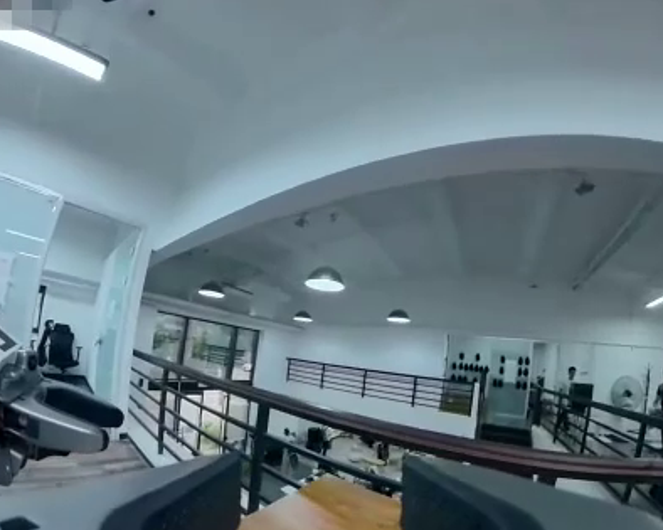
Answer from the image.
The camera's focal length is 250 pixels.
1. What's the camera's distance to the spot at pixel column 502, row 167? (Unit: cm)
approximately 107.3 centimetres
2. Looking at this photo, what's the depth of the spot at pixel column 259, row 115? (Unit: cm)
approximately 223.8 centimetres
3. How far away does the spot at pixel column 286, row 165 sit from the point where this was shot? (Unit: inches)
approximately 64.9 inches
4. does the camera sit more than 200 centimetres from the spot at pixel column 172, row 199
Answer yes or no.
yes
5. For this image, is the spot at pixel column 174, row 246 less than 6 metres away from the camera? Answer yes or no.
yes
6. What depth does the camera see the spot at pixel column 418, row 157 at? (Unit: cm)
approximately 116.0 centimetres
